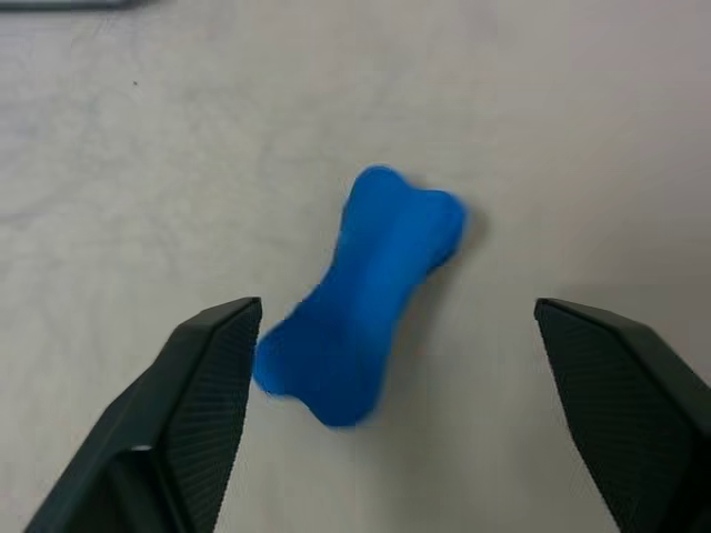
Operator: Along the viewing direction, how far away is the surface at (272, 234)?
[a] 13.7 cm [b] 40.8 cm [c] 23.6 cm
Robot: [a] 13.7 cm
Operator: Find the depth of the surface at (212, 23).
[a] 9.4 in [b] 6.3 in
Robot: [b] 6.3 in
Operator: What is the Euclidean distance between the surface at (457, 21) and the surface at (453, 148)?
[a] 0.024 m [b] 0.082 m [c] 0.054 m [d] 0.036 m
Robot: [c] 0.054 m
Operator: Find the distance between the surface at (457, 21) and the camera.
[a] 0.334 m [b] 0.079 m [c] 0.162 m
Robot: [c] 0.162 m
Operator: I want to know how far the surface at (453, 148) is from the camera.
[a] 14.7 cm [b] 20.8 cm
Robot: [a] 14.7 cm
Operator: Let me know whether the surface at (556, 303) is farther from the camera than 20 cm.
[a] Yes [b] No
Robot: [b] No
